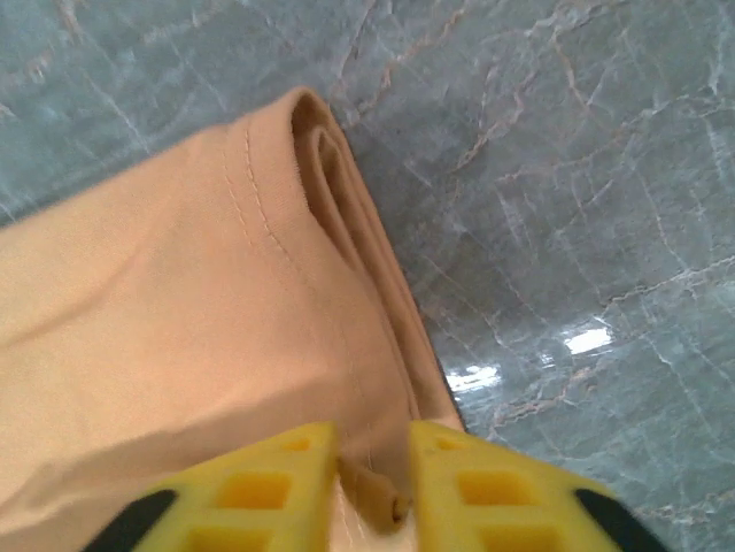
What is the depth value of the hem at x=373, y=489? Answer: 103 mm, roughly.
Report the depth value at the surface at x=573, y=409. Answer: 121 mm or so.
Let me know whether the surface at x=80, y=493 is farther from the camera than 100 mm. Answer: yes
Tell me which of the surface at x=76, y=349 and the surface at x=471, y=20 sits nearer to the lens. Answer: The surface at x=471, y=20 is nearer the lens.
